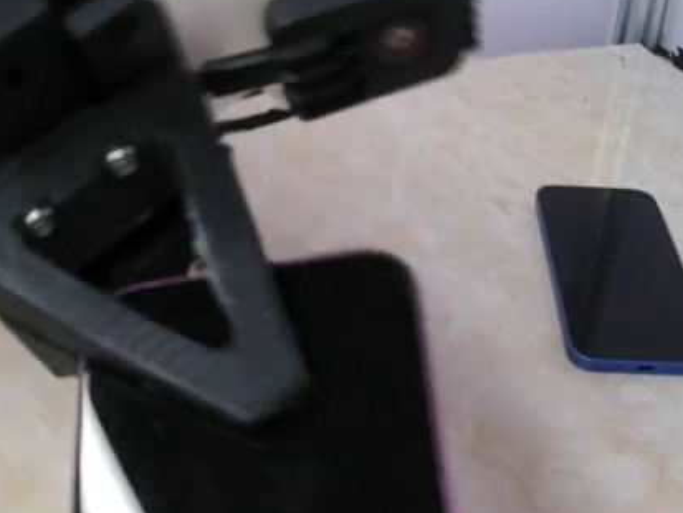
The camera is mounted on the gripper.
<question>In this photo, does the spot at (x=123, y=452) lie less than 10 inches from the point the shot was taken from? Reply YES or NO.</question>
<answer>YES.</answer>
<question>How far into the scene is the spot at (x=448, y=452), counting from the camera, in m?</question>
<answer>Roughly 0.335 meters.</answer>
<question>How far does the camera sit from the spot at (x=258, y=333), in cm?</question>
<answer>Roughly 15.7 centimeters.</answer>
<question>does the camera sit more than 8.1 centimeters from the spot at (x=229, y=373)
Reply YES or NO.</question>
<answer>YES.</answer>
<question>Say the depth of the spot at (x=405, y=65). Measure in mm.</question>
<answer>Roughly 220 millimeters.</answer>
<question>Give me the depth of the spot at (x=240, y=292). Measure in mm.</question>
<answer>Roughly 161 millimeters.</answer>
